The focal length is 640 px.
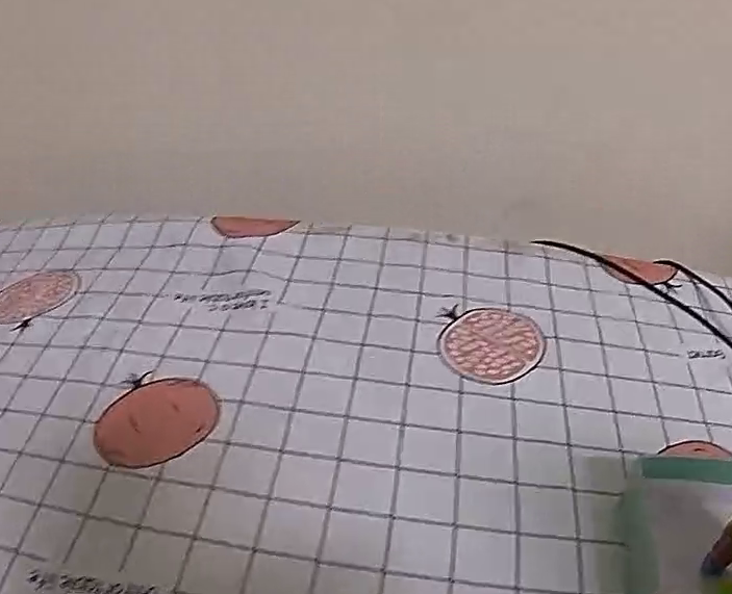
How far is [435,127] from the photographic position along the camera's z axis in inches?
18.85

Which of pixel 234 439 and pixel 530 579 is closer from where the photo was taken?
pixel 530 579

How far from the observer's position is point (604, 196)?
19.00 inches

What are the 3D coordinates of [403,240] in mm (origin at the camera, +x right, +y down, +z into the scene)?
(27, -42, 472)

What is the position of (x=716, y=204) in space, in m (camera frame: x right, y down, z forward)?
(0.282, -0.087, 0.464)

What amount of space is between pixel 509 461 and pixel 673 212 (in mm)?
291

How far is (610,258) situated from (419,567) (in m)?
0.299

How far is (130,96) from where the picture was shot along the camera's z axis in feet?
1.635

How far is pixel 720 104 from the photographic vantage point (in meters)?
0.422

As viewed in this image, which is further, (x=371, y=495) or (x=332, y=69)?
(x=332, y=69)

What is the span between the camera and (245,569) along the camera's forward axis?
0.255m

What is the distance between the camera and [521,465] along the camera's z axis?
0.997 feet

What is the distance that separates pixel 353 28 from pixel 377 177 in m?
0.123

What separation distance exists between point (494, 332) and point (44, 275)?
33.5 centimetres

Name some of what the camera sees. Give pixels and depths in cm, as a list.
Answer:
- tray (640, 534): 24.0 cm

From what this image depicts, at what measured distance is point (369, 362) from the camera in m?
0.365

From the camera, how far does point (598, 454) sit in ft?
1.015

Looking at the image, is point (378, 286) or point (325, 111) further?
point (325, 111)
